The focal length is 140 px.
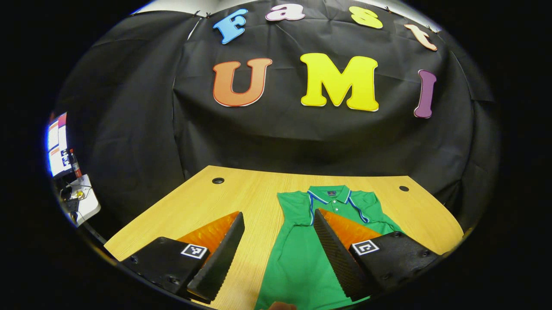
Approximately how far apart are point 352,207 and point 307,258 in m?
0.263

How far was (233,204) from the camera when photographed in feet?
1.359

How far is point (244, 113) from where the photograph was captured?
585 mm

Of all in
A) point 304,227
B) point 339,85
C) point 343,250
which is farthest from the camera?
point 339,85

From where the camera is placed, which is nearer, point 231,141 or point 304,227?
point 304,227

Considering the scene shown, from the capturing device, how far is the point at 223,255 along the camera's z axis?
2.78 inches

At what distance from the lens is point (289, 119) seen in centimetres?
57.4

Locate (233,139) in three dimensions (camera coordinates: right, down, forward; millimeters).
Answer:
(-207, -100, 646)

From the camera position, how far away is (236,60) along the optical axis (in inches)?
20.03

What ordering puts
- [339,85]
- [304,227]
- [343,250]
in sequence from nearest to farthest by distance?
[343,250]
[304,227]
[339,85]

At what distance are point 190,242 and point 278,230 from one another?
30.3 cm

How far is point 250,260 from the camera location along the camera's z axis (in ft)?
0.720

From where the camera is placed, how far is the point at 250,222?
1.123 ft

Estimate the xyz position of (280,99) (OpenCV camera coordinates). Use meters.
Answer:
(0.015, -0.286, 0.550)

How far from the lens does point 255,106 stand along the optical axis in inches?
22.51

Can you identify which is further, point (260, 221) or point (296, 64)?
point (296, 64)

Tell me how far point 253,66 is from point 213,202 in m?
0.671

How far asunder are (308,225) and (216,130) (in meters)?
0.619

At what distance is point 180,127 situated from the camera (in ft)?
2.044

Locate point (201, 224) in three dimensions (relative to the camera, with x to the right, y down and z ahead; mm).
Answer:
(-211, 214, 307)

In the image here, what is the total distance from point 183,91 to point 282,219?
32.53 inches

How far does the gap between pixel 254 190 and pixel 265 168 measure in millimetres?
186

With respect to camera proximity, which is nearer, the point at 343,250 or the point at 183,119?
the point at 343,250
